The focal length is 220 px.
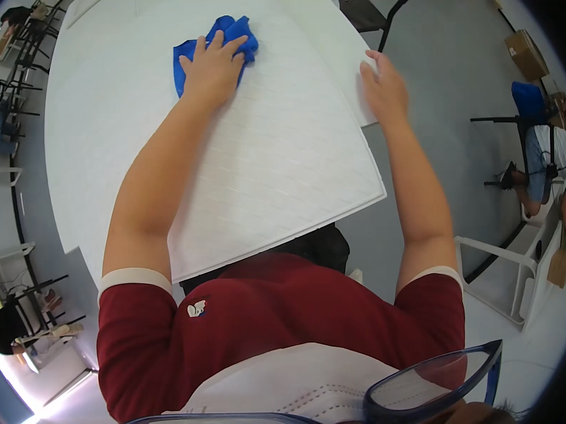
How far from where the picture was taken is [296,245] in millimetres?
466

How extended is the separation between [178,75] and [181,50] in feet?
0.175

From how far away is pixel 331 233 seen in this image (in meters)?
0.527

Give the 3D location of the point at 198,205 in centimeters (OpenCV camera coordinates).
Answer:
(-12.2, -0.9, 29.8)

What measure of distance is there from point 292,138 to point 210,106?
120 mm

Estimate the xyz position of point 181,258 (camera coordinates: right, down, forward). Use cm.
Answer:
(-15.6, 7.3, 30.8)

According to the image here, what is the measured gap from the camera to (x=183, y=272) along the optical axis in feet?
1.024

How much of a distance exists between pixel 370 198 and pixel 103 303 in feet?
1.176

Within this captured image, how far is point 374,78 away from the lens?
0.254 m

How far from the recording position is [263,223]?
0.303 m

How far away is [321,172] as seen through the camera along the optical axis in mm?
297

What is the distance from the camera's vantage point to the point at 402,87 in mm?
250

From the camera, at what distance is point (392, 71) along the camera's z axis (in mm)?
239

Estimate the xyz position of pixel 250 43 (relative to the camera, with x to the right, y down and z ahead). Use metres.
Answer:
(-0.041, -0.253, 0.252)

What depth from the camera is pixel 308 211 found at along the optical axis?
30.3 centimetres
